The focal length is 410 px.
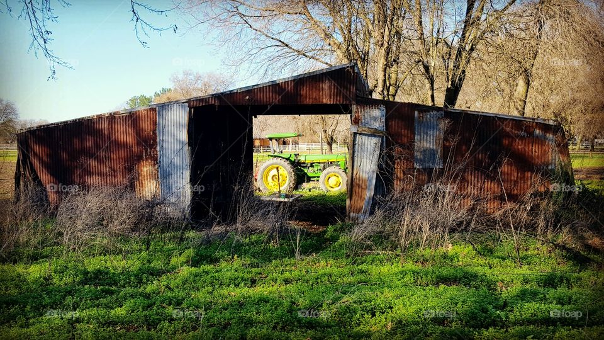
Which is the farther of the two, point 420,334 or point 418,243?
point 418,243

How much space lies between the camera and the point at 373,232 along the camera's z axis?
8086 mm

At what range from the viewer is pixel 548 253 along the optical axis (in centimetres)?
750

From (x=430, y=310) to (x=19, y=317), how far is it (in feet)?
16.2

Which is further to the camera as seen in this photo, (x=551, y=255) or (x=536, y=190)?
(x=536, y=190)

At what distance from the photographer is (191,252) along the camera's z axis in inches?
286

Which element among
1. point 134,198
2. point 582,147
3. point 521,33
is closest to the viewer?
point 134,198

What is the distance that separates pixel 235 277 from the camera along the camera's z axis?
246 inches

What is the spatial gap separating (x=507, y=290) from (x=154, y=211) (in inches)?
267

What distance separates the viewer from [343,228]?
9398mm

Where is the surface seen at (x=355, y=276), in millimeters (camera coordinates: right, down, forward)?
(823, 1640, 6379)

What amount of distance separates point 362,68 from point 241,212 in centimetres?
837

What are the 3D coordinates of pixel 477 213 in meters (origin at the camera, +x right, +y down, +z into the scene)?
(3.93, 0.98, 9.20)

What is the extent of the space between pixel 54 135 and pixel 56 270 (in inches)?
224

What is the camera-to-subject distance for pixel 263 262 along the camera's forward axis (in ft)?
23.0

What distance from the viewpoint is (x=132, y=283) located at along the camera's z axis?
238 inches

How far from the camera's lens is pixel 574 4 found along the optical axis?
1137cm

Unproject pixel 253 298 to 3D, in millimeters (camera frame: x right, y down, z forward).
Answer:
(-635, 1689, 5438)

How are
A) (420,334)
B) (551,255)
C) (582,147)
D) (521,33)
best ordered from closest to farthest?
(420,334), (551,255), (521,33), (582,147)

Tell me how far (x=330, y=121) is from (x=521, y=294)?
20.2 metres

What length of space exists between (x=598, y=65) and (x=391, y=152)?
7.30 meters

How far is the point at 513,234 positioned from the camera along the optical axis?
7949 mm

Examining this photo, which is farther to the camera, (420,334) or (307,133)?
(307,133)
